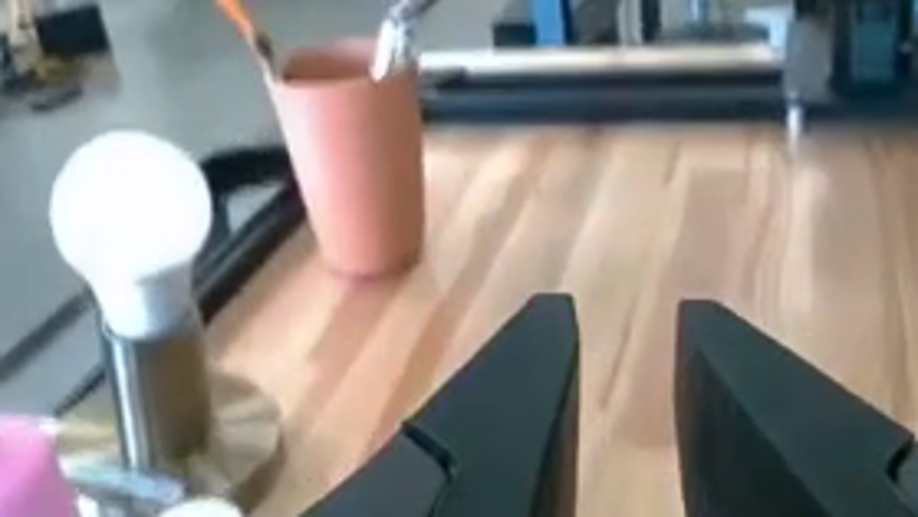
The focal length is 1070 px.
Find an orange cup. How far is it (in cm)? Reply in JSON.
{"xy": [347, 116], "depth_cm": 56.5}
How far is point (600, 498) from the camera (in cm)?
42.5
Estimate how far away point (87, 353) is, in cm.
222.5
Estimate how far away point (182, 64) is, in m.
4.142
